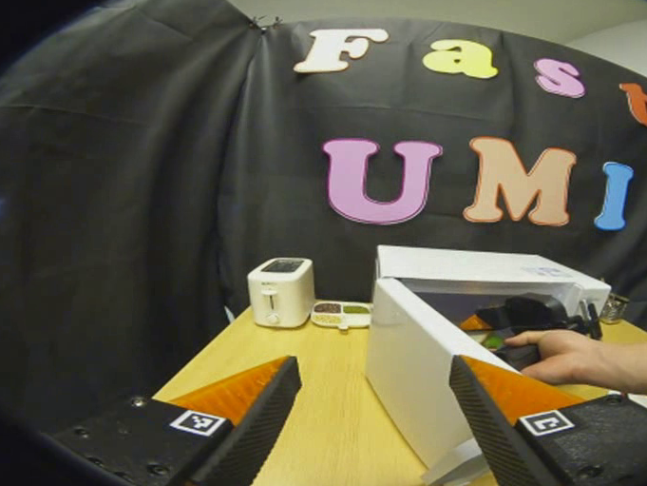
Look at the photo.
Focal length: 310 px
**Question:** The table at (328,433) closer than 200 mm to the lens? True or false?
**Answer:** false

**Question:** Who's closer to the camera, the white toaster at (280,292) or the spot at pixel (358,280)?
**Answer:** white toaster at (280,292)

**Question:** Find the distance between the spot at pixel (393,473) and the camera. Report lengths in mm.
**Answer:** 269

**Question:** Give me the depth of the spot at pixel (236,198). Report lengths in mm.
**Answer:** 832

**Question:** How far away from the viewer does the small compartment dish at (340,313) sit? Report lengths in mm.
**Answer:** 793

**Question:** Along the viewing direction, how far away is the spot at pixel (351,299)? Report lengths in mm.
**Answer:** 857

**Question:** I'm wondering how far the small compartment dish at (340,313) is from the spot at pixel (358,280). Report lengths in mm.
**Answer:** 121

